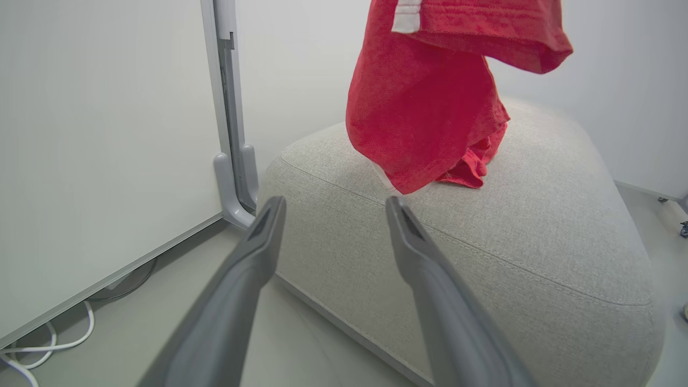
Prompt: Can you tell how far the surface at (322,298) is from the camera? A rough figure will do.
Response: That's 17in.

Prompt: Give the depth of the pale wall panel at (96,135) relative to the camera. A rough figure will do.
Response: 16in or so.

Prompt: Which one is deeper in the image, the surface at (421,57) or the grey upright post at (229,135)?
Response: I think the grey upright post at (229,135).

Prompt: Compute the depth difference, the surface at (130,279) minus the surface at (536,176). A rough figure will do.
Response: 8in farther.

